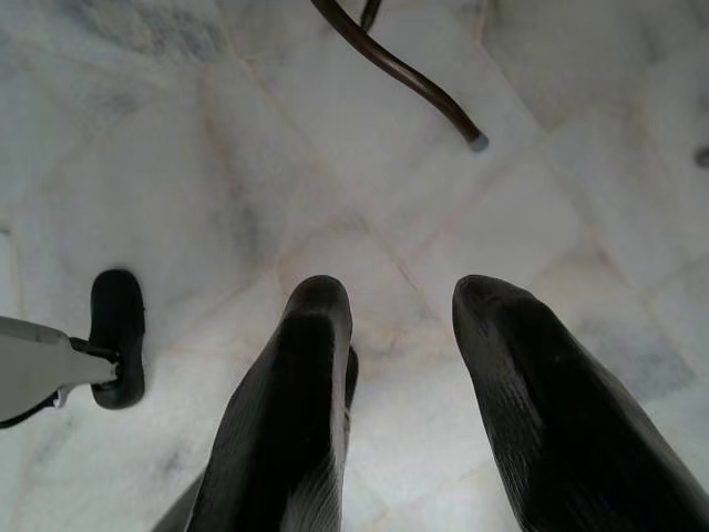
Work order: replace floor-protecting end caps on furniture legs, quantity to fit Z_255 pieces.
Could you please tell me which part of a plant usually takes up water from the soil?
The roots usually take up water from the soil.
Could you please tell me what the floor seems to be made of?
It seems to be made of marble or a similar polished stone.
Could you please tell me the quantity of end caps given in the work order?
The work order gives a quantity of Z_255 pieces.
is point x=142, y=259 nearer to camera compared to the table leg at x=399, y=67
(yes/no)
No.
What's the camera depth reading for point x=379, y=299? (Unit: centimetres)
65.0
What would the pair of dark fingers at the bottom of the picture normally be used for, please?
Gripping and picking up objects.
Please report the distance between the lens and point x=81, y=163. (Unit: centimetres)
65.4
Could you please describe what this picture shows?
Two dark, ribbed fingers point across a pale, veined floor, with a curved brown leg at the top and a grey piece with a black end on the left.
